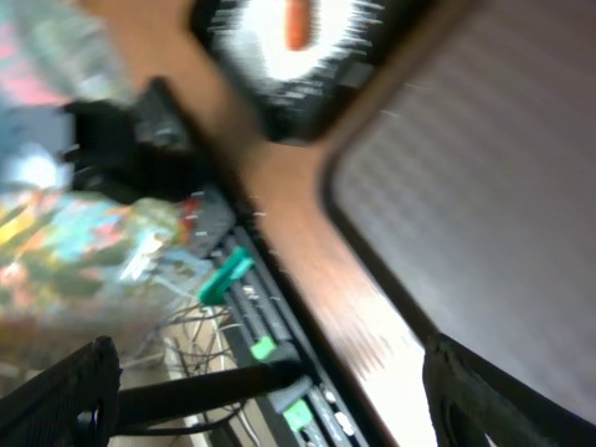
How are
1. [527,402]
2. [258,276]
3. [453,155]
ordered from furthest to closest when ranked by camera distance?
1. [258,276]
2. [453,155]
3. [527,402]

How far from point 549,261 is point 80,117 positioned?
38.4 cm

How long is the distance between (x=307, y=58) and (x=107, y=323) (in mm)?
1542

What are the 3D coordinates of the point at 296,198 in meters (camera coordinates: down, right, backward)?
(-0.025, -0.003, -0.390)

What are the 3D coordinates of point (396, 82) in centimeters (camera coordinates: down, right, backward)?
(-11.3, 7.8, -33.0)

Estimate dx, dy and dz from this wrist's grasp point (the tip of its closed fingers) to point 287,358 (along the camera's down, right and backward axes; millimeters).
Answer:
(81, -1, -251)

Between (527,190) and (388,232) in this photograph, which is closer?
(527,190)

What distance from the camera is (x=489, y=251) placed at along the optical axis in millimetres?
279

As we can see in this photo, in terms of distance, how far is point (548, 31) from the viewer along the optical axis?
0.274 meters

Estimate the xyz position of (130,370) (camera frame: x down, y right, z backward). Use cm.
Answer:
(64.7, -73.4, -170.9)

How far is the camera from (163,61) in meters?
0.574

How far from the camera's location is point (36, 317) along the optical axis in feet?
4.445

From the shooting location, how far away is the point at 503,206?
27.7 cm

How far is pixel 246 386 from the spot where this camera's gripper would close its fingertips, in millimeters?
222

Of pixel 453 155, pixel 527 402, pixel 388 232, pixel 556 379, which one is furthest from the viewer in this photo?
pixel 388 232

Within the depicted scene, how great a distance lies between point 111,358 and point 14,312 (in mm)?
1536

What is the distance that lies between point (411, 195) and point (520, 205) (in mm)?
73

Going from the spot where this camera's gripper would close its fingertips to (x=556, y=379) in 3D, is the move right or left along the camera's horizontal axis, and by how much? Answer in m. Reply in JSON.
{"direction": "right", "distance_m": 0.160}

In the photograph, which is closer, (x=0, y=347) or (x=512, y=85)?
(x=512, y=85)

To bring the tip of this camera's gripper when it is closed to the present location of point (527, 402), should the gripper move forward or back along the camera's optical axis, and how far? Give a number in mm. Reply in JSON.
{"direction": "back", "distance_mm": 29}

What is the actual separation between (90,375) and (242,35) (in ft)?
1.501

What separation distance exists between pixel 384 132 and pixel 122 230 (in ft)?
3.944

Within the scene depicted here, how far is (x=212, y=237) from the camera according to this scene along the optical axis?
423 millimetres

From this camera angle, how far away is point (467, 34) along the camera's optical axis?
30.5cm

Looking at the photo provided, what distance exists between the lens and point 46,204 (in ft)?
3.614

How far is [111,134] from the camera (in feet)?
1.193
